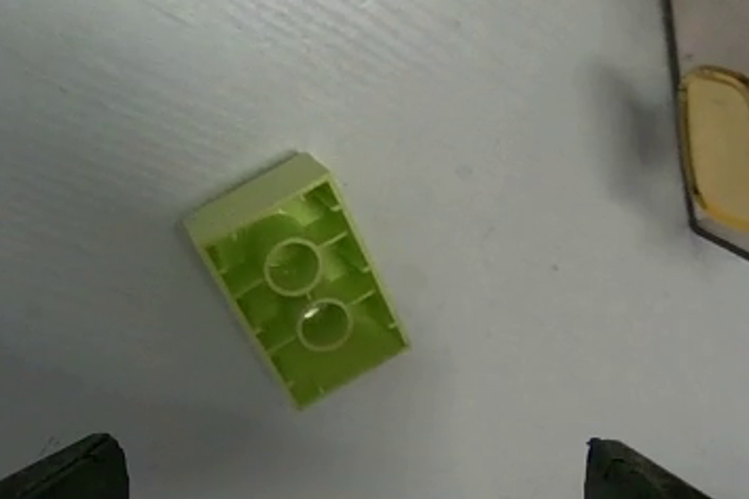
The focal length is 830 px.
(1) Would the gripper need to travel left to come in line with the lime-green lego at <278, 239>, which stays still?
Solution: Yes
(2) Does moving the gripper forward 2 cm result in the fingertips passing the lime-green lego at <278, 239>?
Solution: No
